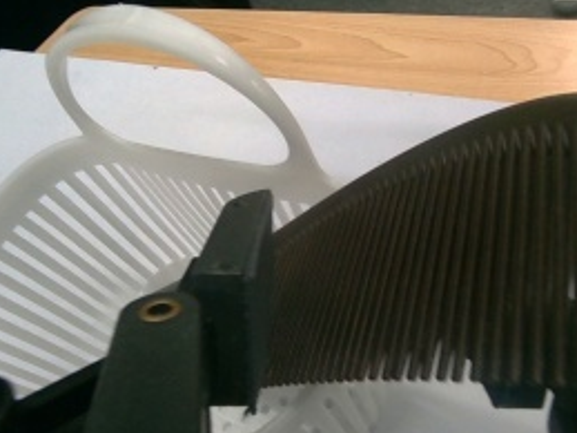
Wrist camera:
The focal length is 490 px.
- How far from the camera would you say the dark brown comb seen at [464, 251] is? (in cm) Say it as you would aloud.
- Seven centimetres
- Depth to pixel [194, 186], please. (in cm) Say it as you would aloud.
- Seventeen centimetres
- What distance separates pixel [344, 130] from the camera? (in cm) Say it as you would aloud.
- Twenty-seven centimetres
- Between the white slatted basket seen at [65, 251] and the dark brown comb seen at [464, 251], how far is it? (in cm) Say it as you would aloud.
- Seventeen centimetres
- How far do you reckon pixel [59, 300] is from pixel [406, 244]? (in cm) Say it as you would aloud.
- Sixteen centimetres
- what depth is the white slatted basket seen at [65, 251] at
(in cm) Say it as you would aloud.
- Twenty centimetres
